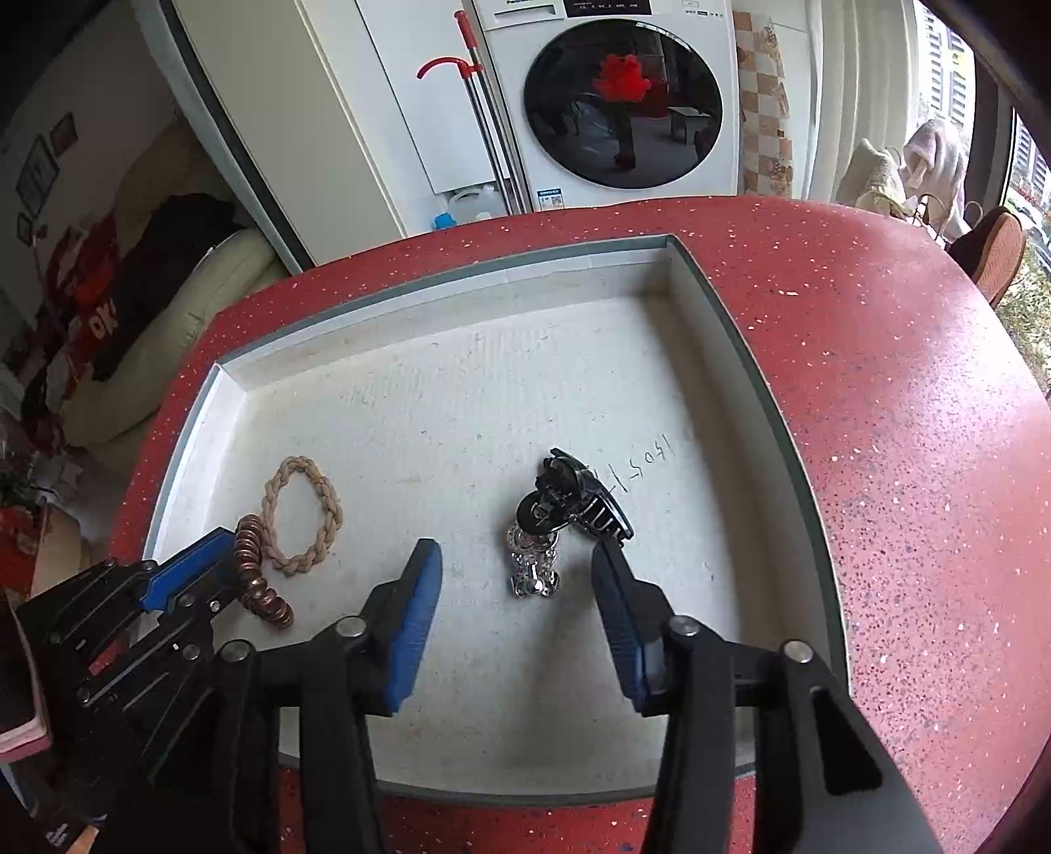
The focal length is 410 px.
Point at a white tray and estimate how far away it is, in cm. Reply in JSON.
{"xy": [428, 395], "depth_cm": 19.0}
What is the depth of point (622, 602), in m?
0.09
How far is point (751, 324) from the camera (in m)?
0.17
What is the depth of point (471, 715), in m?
0.11
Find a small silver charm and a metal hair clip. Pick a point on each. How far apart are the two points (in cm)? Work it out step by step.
Small silver charm: pixel (531, 552), depth ≈ 13.4 cm
Metal hair clip: pixel (571, 496), depth ≈ 12.9 cm
Offset across the image ≈ 2.3 cm
Depth offset = 13.4 - 12.9 = 0.5 cm
Distance = sqrt(offset across the image^2 + depth offset^2) = sqrt(2.3^2 + 0.5^2) = 2.4 cm
